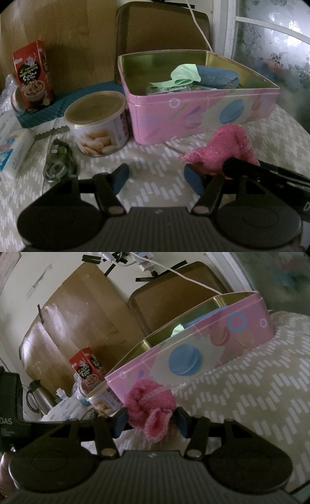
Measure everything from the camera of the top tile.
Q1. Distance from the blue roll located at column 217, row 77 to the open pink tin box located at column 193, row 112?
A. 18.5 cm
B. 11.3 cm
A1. A

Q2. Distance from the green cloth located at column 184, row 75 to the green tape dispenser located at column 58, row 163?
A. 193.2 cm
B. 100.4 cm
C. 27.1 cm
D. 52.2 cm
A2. C

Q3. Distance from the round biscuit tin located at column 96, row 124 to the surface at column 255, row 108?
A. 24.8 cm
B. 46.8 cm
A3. A

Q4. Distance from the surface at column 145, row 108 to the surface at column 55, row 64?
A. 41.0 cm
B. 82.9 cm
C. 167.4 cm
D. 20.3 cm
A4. A

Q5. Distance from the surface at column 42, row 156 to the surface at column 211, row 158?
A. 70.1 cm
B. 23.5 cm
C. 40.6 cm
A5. B

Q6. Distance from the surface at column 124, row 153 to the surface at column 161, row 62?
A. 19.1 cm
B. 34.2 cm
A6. B

